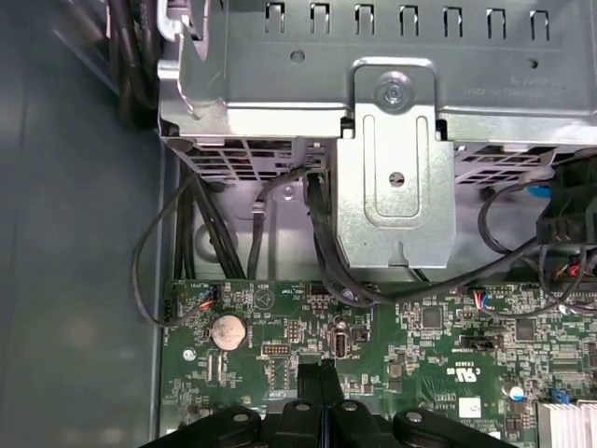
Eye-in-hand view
Q: Please report the distance between the lens and the metal drive cage at 397,177.
(A) 49.8 inches (B) 6.0 inches (C) 24.6 inches (D) 12.1 inches
A: (B)
Q: Give me the depth of the spot at pixel 440,119.
(A) 10.9 inches (B) 6.1 inches
A: (B)
Q: the spot at pixel 477,156 or the spot at pixel 217,98 nearer to camera
(A) the spot at pixel 477,156 (B) the spot at pixel 217,98
A: (B)
Q: Depth reading at the spot at pixel 251,134?
(A) 6.0 inches (B) 16.6 inches (C) 10.0 inches (D) 27.6 inches
A: (A)
